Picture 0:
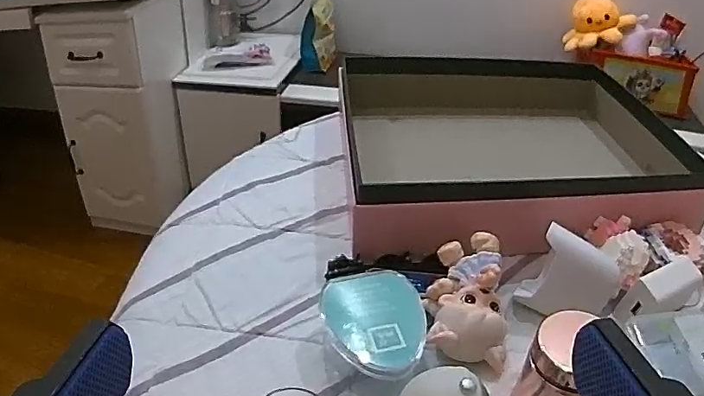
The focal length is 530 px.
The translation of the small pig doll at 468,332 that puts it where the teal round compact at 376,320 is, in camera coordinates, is 1.9in left, 0.3in up and 0.1in back.
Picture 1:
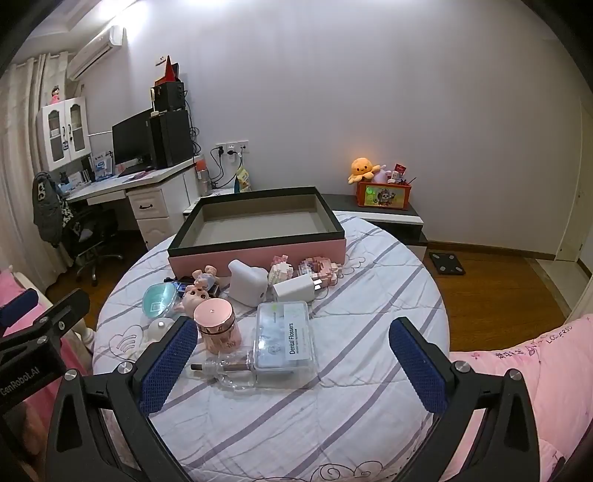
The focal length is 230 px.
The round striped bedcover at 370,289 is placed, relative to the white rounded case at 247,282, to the right in this shot.
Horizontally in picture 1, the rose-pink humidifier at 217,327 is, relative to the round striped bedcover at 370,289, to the left.
